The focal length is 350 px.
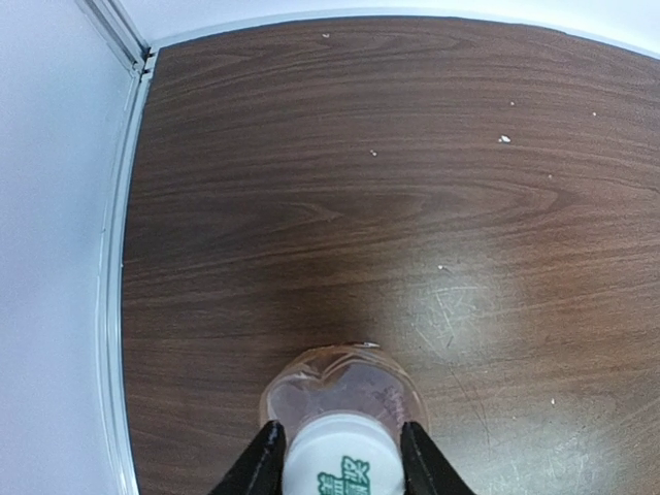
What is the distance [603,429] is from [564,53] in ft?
1.369

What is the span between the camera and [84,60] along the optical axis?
26.0 centimetres

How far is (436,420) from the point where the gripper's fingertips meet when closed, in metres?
0.179

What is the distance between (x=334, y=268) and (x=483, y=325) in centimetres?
12.5

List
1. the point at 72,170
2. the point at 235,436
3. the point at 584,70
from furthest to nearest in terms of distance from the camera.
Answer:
the point at 584,70 → the point at 72,170 → the point at 235,436

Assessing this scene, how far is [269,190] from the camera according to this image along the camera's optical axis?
0.283 meters

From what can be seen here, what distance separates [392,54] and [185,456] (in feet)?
1.387

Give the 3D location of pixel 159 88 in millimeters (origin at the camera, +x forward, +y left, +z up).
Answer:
(317, 198, 187)

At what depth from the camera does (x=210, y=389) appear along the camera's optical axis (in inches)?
9.88

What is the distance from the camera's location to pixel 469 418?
0.783 ft

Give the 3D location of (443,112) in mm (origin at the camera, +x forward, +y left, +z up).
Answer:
(294, -97, 135)

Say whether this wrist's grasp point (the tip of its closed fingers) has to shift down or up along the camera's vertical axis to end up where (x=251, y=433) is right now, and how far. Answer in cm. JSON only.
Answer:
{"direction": "down", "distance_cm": 8.4}

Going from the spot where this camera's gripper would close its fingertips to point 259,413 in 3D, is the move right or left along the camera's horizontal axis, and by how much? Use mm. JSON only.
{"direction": "left", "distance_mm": 63}

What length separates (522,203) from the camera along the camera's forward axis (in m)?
0.273

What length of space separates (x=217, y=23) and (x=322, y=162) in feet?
0.811

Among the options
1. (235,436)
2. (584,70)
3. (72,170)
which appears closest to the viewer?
(235,436)

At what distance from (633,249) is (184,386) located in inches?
17.11

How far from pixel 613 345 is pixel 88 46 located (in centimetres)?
61.0

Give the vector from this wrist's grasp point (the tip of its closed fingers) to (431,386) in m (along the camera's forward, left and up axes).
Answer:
(0.152, -0.069, -0.044)

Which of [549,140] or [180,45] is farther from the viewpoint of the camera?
[180,45]

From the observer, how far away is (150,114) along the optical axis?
30.9cm

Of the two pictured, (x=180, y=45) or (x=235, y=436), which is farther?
(x=180, y=45)

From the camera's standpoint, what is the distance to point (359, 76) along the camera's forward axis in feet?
1.002

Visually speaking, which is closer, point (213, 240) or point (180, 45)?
point (213, 240)

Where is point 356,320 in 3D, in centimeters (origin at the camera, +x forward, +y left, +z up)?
(25.8, -1.3, -4.7)

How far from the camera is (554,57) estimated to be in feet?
1.019

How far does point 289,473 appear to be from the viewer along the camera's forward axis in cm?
7.1
